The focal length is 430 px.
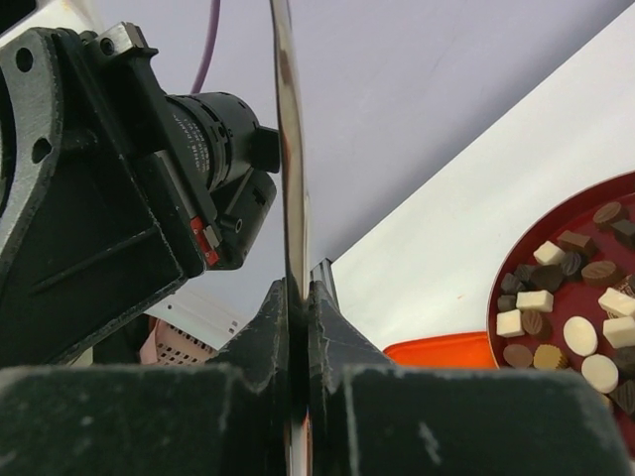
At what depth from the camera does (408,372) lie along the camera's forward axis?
0.112 feet

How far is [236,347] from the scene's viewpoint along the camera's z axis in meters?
0.09

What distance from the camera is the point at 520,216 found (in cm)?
58.9

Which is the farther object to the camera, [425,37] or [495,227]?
[425,37]

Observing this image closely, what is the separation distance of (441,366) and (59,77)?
1.693 ft

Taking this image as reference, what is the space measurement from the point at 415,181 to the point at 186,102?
68.9 centimetres

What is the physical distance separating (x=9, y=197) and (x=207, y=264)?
69 millimetres

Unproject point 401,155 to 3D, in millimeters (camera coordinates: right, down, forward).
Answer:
(157, -155, 810)

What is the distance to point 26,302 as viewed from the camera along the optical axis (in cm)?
12.2

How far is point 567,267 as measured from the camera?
47.8 cm

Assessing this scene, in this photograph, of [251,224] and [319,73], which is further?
[319,73]

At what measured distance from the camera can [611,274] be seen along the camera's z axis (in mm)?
438

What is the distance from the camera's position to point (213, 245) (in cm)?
17.1

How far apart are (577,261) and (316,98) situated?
1.543ft

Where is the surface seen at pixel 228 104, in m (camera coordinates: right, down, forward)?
(-0.050, -0.075, 0.239)

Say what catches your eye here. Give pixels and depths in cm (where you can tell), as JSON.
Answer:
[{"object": "chocolate", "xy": [581, 337], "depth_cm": 42.1}, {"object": "strip", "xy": [289, 149]}, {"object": "plate", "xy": [581, 220], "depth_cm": 51.0}]

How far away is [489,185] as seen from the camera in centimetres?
67.0

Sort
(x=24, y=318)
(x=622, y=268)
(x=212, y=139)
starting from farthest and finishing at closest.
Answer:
(x=622, y=268) > (x=212, y=139) > (x=24, y=318)
